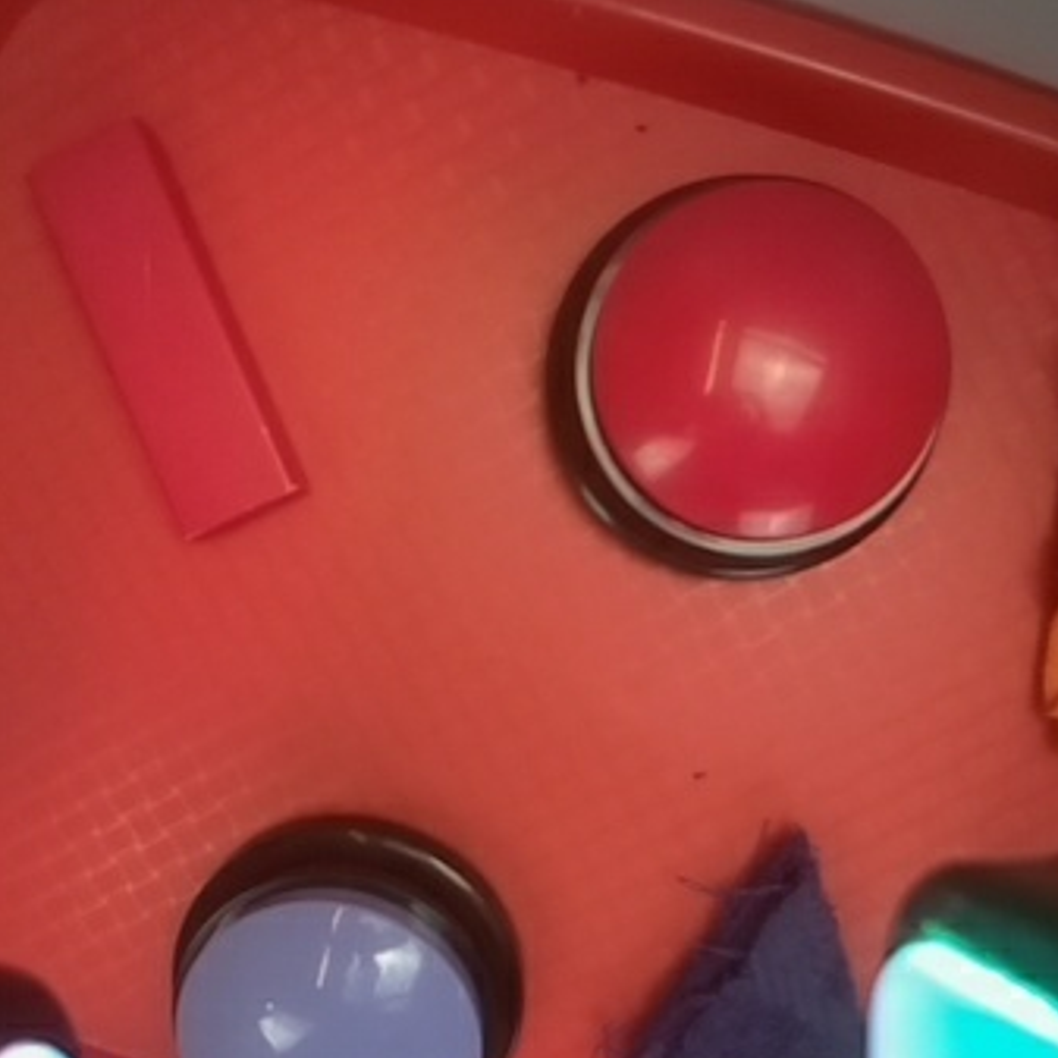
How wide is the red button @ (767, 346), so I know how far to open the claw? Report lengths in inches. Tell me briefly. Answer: Around 2.8 inches across.
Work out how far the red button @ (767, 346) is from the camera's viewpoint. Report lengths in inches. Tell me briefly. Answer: 7.6 inches, roughly.
